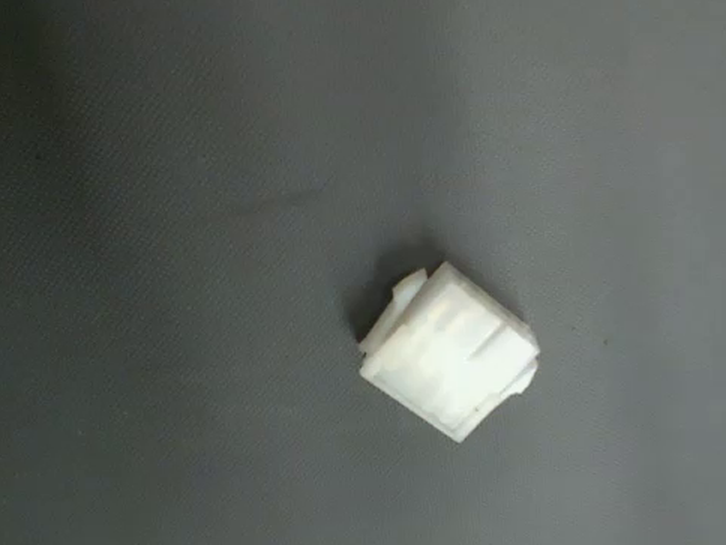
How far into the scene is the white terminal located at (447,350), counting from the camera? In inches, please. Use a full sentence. Looking through the camera, the white terminal located at (447,350) is about 6.6 in away.
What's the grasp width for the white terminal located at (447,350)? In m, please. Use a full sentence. From the image, the width of the white terminal located at (447,350) is estimated at 0.030 m.
